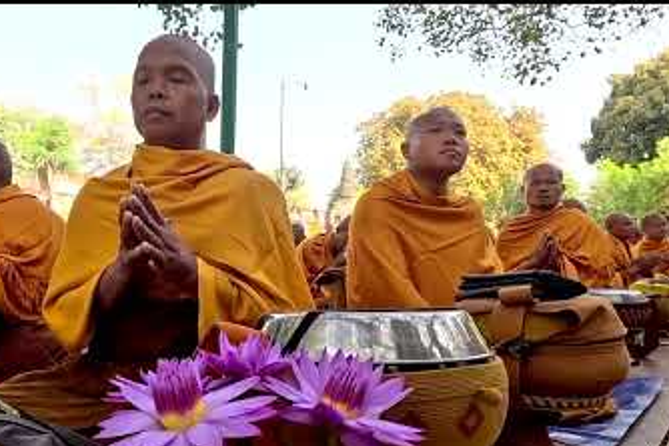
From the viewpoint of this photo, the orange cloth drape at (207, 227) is 1.31 m away.
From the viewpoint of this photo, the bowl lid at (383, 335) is 0.80 m away.
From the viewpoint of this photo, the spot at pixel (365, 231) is 1.99 m away.
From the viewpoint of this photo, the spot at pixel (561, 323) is 1.43 m away.
